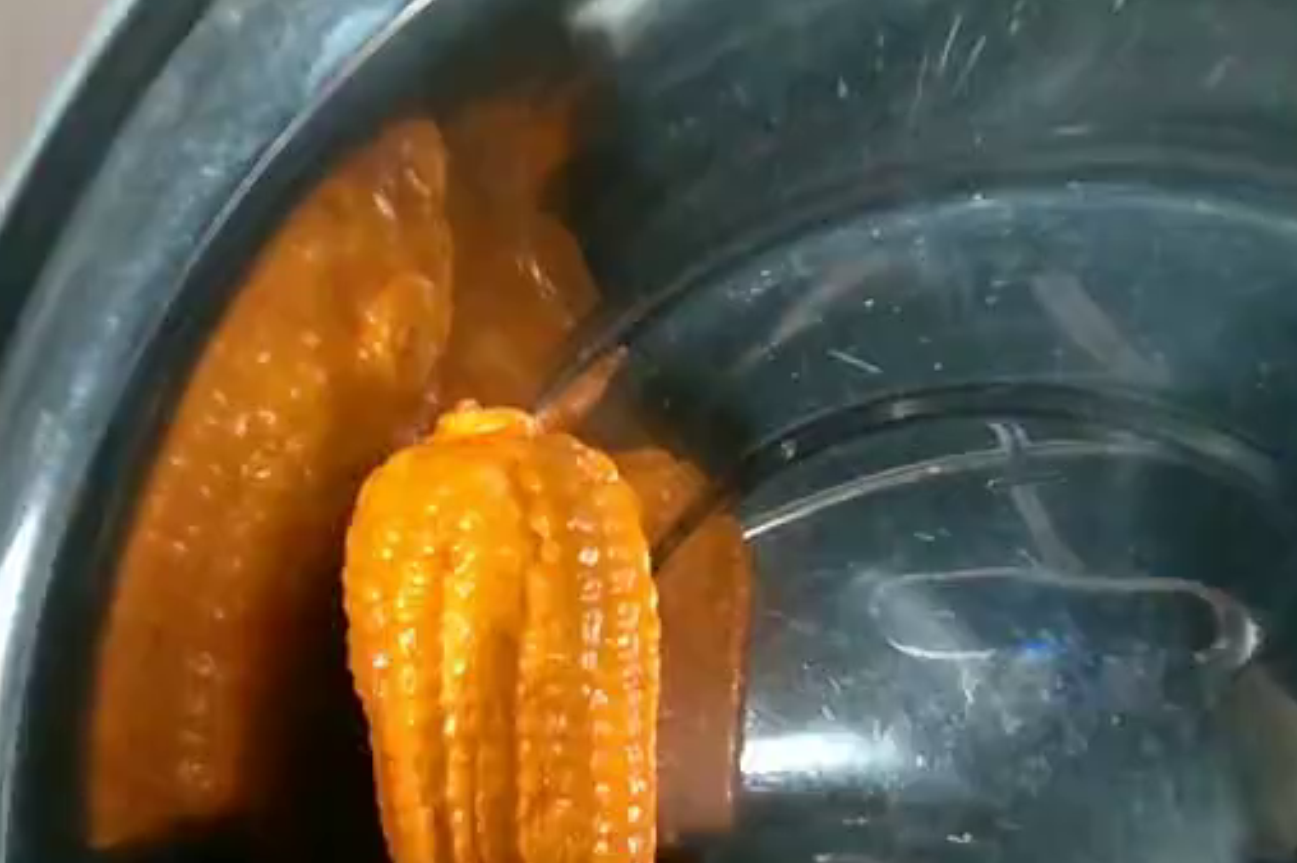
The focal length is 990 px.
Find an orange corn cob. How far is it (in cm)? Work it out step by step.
Pixel: (501, 598)
Opposite edges: (379, 783), (654, 783)
Apparent size = 654 - 379 = 275 px
Actual size ≈ 3.6 cm
Distance from the camera = focal length · actual size / apparent size = 990 · 3.6 / 275 = 13.0 cm
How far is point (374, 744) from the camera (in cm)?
12.8
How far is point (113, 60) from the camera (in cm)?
9.8
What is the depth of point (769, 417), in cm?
16.5
